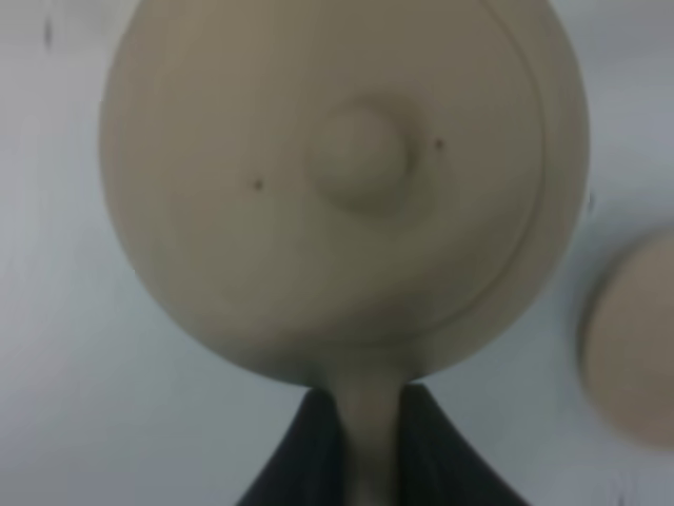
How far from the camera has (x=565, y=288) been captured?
27.0 centimetres

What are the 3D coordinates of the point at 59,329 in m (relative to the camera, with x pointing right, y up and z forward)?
(-0.098, -0.026, 0.228)

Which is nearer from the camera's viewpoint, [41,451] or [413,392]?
[413,392]

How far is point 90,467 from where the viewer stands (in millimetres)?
238

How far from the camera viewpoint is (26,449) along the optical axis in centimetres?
23.2

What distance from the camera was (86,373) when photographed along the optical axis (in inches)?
9.15

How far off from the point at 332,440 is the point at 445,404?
0.585 ft

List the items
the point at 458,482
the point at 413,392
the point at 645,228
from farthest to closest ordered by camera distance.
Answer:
the point at 645,228
the point at 413,392
the point at 458,482

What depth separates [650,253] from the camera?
0.277 meters

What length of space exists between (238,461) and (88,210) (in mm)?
111

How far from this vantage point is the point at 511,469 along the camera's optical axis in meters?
0.278

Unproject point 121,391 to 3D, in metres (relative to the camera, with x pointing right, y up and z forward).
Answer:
(-0.079, -0.050, 0.236)

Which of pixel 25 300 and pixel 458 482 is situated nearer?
pixel 458 482

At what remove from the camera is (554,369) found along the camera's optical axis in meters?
0.275

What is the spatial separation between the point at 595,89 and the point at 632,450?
161 millimetres

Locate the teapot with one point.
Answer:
(347,178)

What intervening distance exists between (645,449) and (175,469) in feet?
0.680

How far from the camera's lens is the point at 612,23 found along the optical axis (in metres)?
0.260
